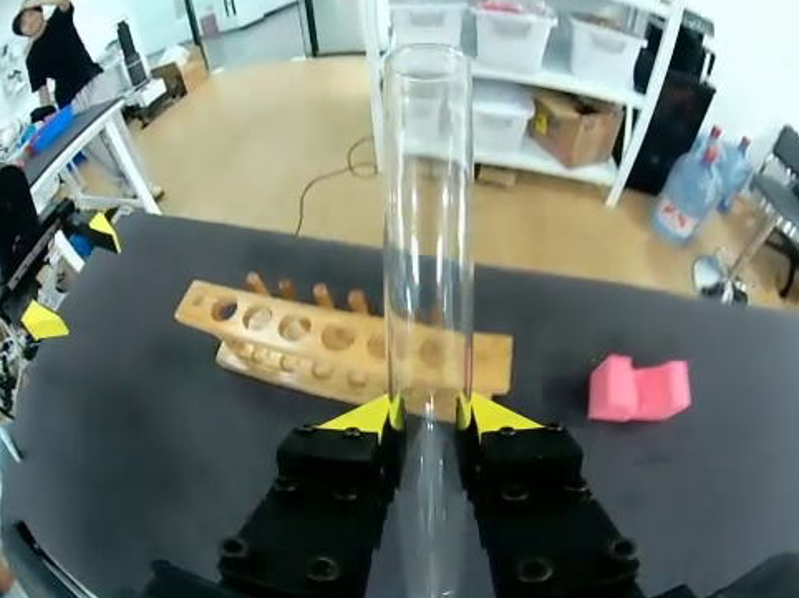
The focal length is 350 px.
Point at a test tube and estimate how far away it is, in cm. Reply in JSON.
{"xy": [426, 75], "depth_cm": 9.1}
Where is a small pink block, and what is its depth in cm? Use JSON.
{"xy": [625, 393], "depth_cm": 23.3}
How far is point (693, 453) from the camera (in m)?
0.226
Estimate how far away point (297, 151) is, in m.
1.830
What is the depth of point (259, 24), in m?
3.104
